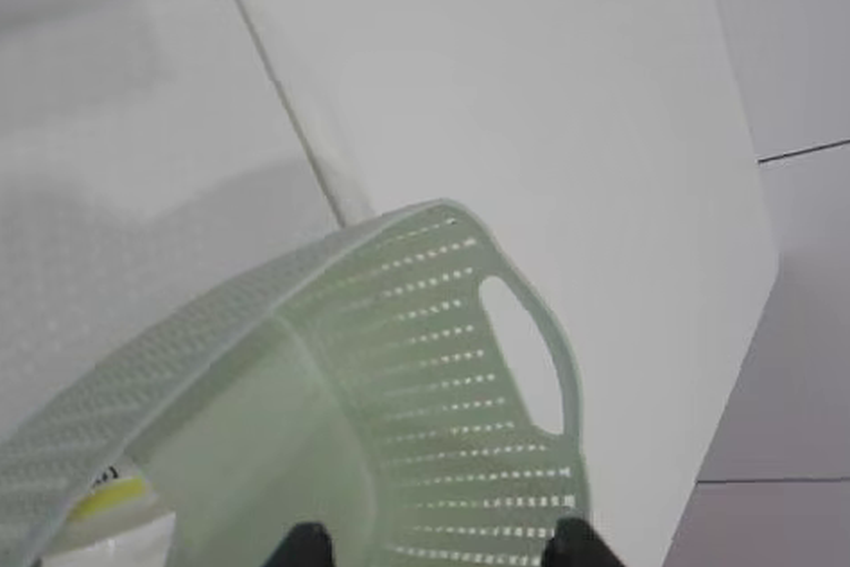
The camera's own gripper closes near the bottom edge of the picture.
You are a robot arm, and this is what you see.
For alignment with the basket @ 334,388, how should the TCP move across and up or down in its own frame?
left: 1.4 inches and down: 3.2 inches
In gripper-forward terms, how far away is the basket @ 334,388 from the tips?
approx. 8.6 inches
